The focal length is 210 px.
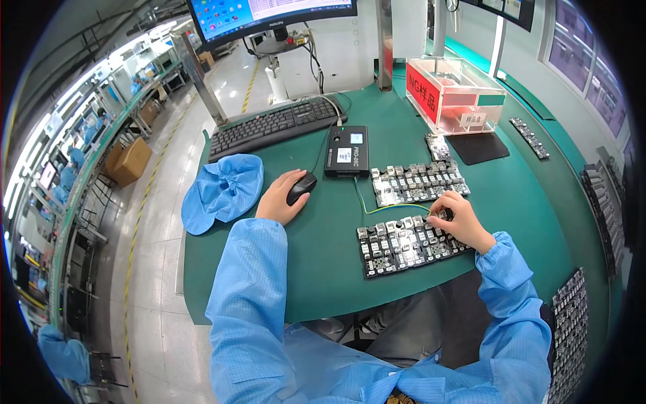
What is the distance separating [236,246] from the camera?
359 millimetres

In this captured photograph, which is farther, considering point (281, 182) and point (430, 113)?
point (430, 113)

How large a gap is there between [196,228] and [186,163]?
6.033 ft

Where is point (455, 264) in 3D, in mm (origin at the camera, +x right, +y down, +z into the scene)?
(253, 121, 319)

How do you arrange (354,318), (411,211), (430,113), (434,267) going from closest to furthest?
(434,267) → (411,211) → (430,113) → (354,318)

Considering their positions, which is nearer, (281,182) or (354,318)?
(281,182)

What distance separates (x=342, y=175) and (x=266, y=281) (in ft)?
0.905

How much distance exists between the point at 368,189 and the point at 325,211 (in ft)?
0.345

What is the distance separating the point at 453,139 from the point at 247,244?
2.001ft

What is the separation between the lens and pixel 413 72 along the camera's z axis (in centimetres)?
52.1

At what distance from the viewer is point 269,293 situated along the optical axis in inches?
12.96

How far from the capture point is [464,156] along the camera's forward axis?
1.552 ft

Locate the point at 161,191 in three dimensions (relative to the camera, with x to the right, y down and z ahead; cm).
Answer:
(-158.0, -8.4, 161.5)

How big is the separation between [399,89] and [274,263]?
0.759 m

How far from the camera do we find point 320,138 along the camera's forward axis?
538 mm

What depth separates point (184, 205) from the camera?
47.3cm

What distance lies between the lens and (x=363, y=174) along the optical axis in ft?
1.476

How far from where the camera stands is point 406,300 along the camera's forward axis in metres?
0.608

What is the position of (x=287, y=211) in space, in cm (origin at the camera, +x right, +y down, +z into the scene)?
(-6.7, 2.1, 40.9)

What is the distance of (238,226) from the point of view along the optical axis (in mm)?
378

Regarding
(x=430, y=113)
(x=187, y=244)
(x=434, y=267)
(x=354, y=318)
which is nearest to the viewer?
(x=434, y=267)

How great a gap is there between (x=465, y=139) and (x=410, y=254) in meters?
0.416

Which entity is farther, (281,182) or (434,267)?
(281,182)
